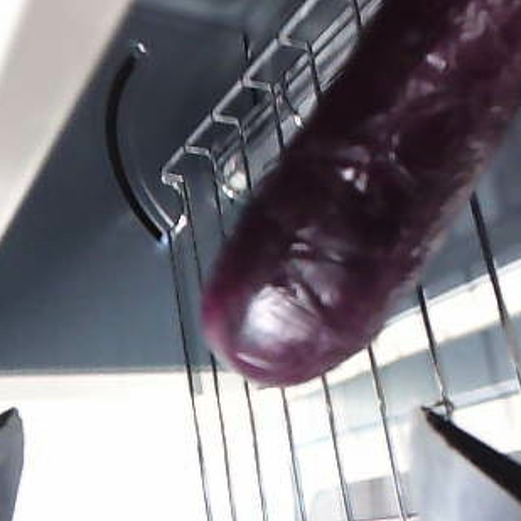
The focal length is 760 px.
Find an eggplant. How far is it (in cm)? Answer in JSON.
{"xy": [398, 149], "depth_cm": 14.3}
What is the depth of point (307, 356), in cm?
16.0
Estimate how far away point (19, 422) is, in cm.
12.6
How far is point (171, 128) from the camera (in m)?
0.333
